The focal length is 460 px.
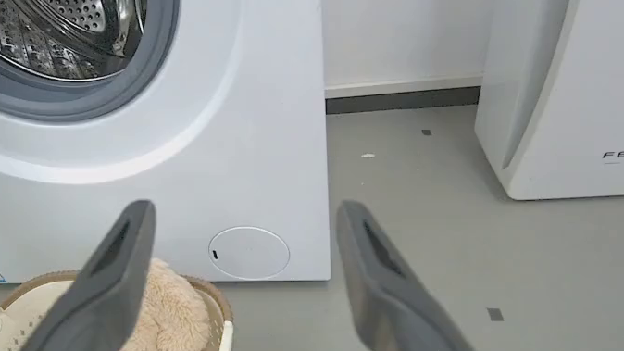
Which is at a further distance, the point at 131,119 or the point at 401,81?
the point at 401,81

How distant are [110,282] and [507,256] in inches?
29.05

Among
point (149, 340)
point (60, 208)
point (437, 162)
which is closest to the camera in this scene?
point (149, 340)

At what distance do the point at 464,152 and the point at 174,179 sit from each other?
61.3 centimetres

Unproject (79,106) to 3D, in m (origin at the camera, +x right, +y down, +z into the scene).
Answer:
(-0.272, -0.083, 0.502)

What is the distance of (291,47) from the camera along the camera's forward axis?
1.474 feet

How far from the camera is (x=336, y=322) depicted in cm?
64.7

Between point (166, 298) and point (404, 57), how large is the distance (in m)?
0.748

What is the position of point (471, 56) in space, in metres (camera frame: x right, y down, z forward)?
(0.326, -0.246, 1.016)

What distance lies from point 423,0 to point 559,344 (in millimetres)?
651

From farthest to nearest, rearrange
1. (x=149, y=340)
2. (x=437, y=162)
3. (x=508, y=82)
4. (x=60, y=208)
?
1. (x=437, y=162)
2. (x=508, y=82)
3. (x=60, y=208)
4. (x=149, y=340)

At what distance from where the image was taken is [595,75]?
0.652 m

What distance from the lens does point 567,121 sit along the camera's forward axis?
0.701 m

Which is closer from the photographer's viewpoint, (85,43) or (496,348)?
(496,348)

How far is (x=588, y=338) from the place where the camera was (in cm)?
61.9

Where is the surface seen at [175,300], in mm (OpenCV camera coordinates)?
(-147, 135, 473)

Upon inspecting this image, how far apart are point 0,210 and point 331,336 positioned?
0.496m

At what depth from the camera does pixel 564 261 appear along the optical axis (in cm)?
71.9

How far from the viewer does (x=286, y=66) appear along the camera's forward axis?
1.509 ft

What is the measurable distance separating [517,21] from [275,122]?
0.430 meters

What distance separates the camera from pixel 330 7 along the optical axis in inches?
37.15

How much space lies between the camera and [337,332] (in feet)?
2.086

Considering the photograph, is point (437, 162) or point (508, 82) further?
point (437, 162)
